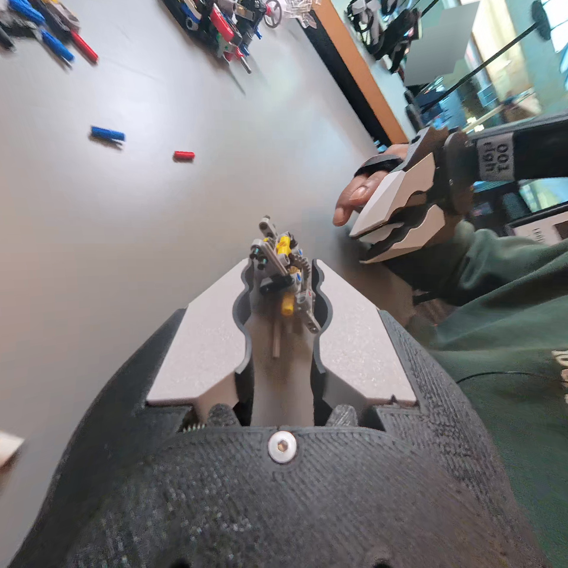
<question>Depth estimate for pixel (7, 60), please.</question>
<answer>11.6cm</answer>
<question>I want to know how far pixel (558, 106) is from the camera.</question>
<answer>396.2cm</answer>
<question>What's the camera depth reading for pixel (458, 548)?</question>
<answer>3.8cm</answer>
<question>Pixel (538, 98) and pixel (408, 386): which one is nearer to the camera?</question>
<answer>pixel (408, 386)</answer>
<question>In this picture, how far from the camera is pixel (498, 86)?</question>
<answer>429.3cm</answer>
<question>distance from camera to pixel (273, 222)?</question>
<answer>21.7cm</answer>
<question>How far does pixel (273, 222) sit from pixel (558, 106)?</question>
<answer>658.1cm</answer>
